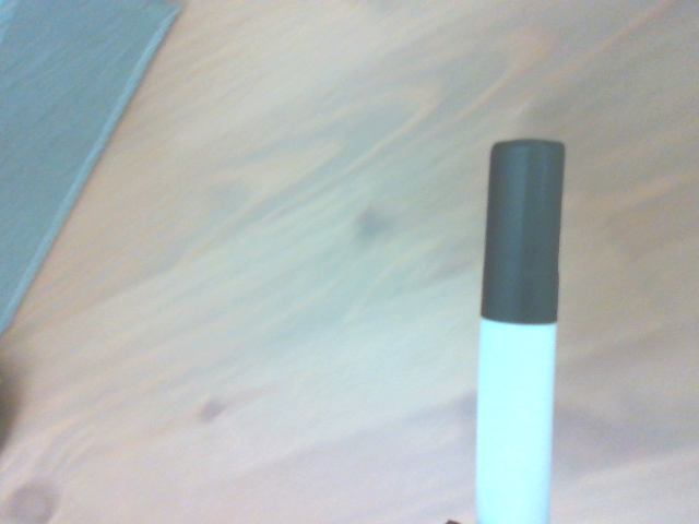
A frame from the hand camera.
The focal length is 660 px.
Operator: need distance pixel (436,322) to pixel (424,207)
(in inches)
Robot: 1.5 in
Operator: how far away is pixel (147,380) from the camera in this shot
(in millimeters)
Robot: 247 mm
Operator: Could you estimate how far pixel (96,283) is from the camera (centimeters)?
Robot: 24.1 cm
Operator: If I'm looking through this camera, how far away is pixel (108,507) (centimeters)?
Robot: 26.2 cm
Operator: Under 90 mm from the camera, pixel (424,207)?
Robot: No
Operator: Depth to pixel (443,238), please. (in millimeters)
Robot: 212 mm
